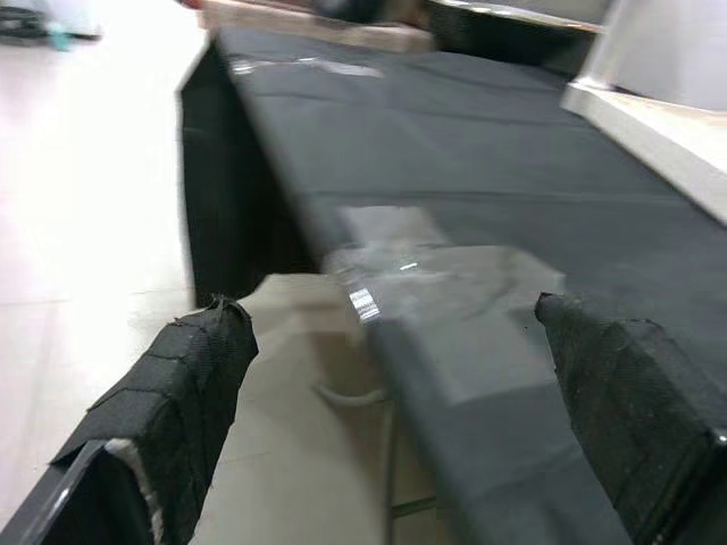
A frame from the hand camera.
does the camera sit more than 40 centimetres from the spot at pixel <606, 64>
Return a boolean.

true

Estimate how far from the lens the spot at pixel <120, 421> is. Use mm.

approx. 63 millimetres

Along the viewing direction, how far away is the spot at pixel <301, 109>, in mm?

approx. 442 millimetres

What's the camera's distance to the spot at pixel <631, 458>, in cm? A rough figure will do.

approx. 7 centimetres

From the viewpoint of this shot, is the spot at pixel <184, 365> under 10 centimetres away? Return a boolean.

true

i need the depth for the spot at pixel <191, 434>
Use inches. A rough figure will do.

approx. 3 inches

